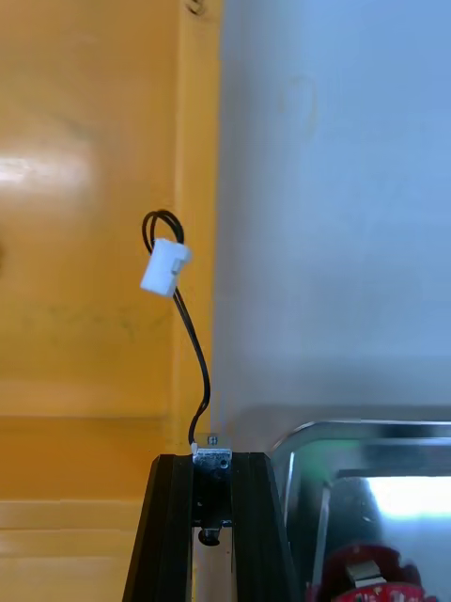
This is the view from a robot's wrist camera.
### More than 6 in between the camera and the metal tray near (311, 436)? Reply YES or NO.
YES.

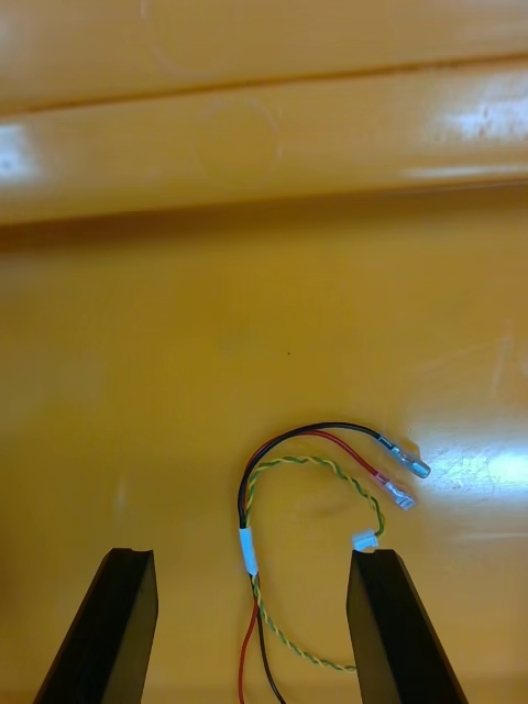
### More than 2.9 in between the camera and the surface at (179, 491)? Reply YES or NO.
YES.

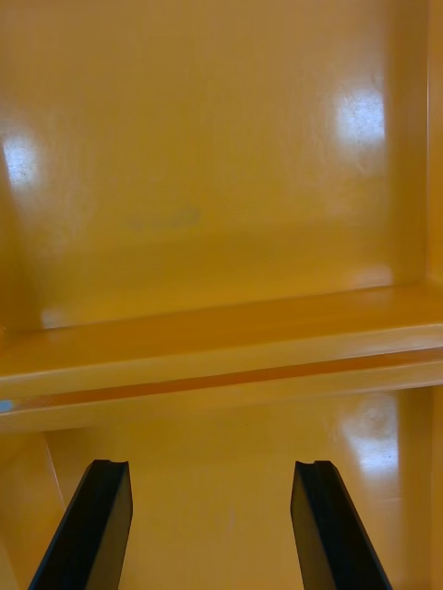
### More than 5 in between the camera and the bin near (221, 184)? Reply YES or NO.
YES.

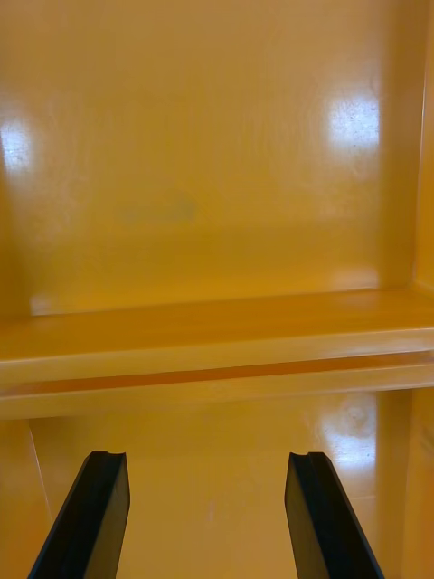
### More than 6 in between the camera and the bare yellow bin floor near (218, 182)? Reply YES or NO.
YES.

